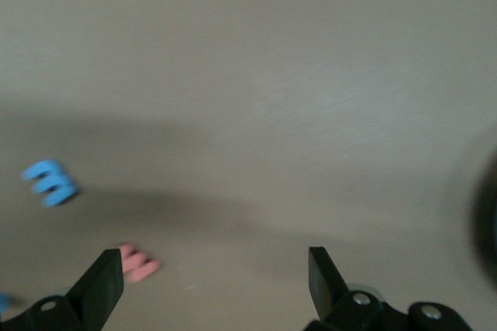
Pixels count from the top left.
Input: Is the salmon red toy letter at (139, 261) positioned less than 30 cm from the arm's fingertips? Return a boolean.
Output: true
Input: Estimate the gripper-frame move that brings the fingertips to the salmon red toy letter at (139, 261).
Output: left: 7.1 cm, down: 5.9 cm, forward: 10.0 cm
